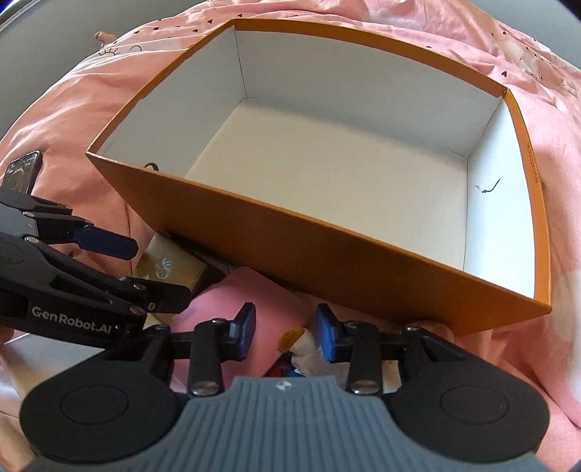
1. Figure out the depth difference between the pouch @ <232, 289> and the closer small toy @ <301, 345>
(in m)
Around 0.036 metres
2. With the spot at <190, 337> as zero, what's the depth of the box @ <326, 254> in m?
Around 0.044 metres
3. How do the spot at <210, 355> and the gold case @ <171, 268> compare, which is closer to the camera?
The spot at <210, 355>
